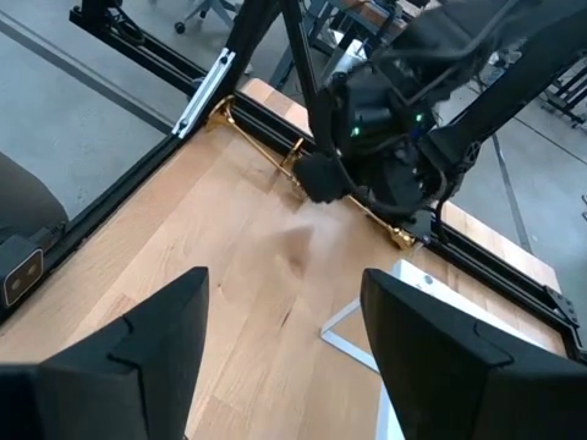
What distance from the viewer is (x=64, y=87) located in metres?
1.67

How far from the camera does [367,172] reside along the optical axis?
1.642 feet

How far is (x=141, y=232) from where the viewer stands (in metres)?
0.44

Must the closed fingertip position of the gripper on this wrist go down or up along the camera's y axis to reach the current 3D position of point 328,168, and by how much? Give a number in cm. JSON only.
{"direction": "up", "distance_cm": 8.0}

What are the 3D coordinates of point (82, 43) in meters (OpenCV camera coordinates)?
(-1.083, -0.910, 1.923)

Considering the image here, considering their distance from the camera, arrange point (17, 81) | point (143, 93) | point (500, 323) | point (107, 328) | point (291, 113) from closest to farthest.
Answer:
point (107, 328), point (500, 323), point (291, 113), point (17, 81), point (143, 93)

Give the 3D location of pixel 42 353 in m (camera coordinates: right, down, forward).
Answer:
(-0.215, 0.115, 0.318)

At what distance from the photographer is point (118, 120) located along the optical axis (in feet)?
5.59

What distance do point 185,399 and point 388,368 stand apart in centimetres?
4.6

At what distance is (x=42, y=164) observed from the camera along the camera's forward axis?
137.1 centimetres

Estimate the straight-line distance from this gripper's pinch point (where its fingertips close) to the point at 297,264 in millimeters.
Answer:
427

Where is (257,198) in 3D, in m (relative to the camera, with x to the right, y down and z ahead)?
(-0.054, -0.031, 0.575)

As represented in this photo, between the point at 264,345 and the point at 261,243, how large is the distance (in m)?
0.14

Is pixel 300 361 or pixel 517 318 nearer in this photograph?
pixel 300 361

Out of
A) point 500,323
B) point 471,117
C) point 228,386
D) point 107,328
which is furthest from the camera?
point 500,323

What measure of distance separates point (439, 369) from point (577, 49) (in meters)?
0.56

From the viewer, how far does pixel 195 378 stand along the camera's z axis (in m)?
0.09

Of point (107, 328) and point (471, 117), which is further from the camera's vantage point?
point (471, 117)

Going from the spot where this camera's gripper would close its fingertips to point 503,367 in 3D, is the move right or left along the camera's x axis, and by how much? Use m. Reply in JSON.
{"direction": "right", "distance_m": 0.032}

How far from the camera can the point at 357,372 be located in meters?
0.47

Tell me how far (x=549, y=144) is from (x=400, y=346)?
5692mm

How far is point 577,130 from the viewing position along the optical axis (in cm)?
562.1

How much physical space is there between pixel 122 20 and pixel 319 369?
618mm

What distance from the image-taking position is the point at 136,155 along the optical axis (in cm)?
162.6

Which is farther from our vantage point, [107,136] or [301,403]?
[107,136]

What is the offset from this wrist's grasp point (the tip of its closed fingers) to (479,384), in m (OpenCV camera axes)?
(0.029, 0.007, -0.046)

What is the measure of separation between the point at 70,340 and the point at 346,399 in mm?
293
